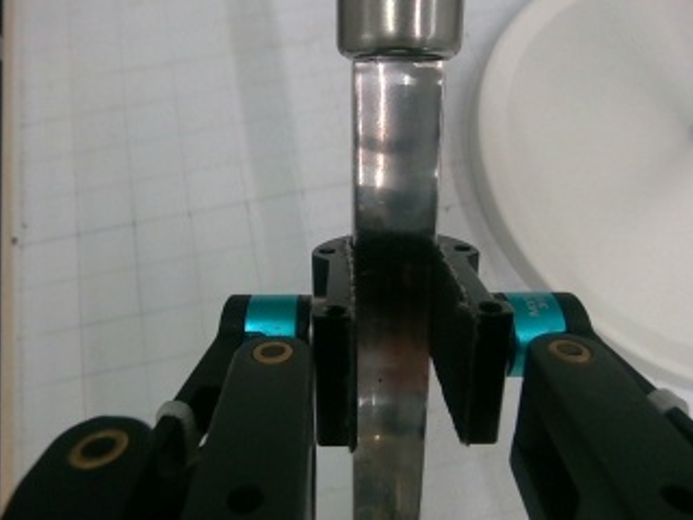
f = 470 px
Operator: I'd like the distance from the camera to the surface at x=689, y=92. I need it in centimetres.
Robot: The depth is 20.7 cm.
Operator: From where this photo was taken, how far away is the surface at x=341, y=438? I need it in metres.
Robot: Roughly 0.077 m from the viewpoint.
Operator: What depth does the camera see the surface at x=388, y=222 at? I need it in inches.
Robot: The surface at x=388, y=222 sits about 3.4 in away.
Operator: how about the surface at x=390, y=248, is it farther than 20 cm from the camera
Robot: no
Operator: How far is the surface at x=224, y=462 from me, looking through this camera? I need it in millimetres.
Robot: 49 mm, roughly.
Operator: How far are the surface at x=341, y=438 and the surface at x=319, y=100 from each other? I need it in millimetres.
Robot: About 173 mm.
